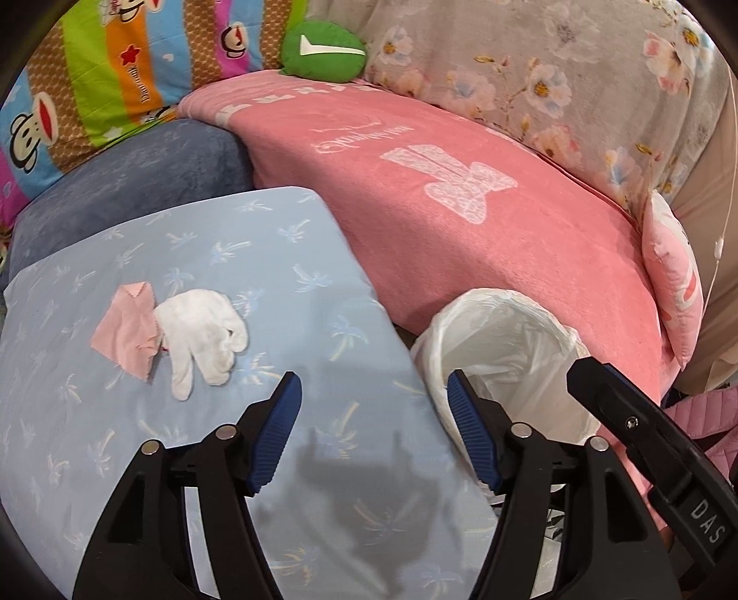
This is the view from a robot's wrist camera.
| the pink blanket located at (461,231) depth from viewpoint | 14.8 inches |
| white glove (x, y) | (203,330) |
| lined bin pixel | (531,323) |
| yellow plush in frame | NO |
